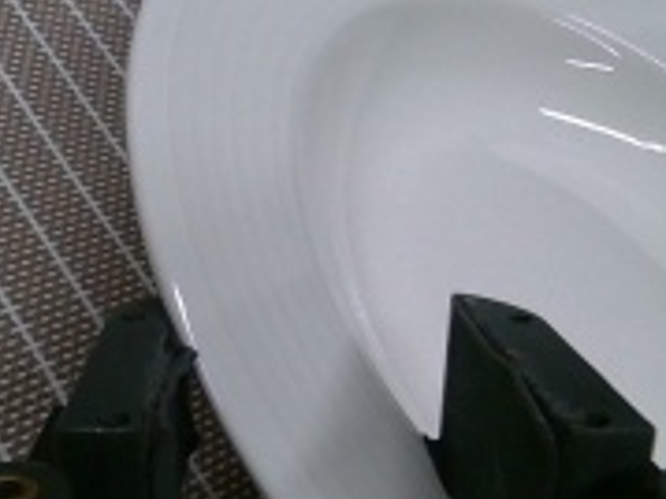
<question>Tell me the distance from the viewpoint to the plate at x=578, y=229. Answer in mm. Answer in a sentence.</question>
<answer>The z-distance from the camera to the plate at x=578, y=229 is 192mm.</answer>
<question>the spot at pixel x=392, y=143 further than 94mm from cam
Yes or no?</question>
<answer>Yes</answer>
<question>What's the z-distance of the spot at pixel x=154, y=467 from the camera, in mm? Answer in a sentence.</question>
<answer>The camera is separated from the spot at pixel x=154, y=467 by 73mm.</answer>
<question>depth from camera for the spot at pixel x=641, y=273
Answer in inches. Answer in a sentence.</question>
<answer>From the viewpoint of this photo, the spot at pixel x=641, y=273 is 7.6in away.</answer>
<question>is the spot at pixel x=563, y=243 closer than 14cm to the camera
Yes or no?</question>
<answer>No</answer>
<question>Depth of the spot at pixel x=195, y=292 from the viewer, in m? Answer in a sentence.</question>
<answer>In camera coordinates, the spot at pixel x=195, y=292 has a depth of 0.092m.</answer>
